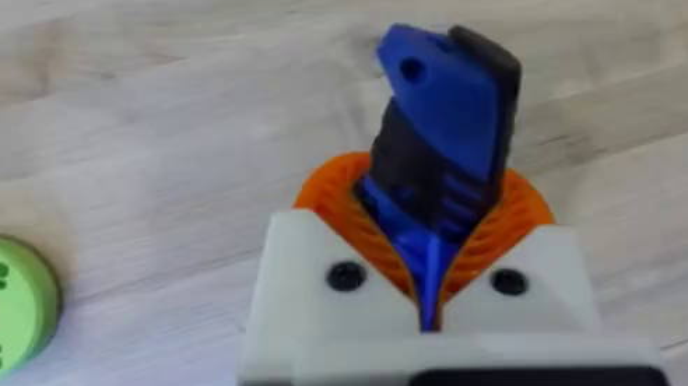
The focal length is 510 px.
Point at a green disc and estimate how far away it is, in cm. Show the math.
Location: (6, 309)
Edge pixels: (13, 238), (13, 368)
Size in the image = 368 - 238 = 130 px
Physical size ≈ 7.8 cm
Depth = focal length · physical size / size in the image = 510 · 7.8 / 130 = 30.6 cm
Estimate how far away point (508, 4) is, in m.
0.348
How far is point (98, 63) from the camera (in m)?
0.332
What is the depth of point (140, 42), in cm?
33.3
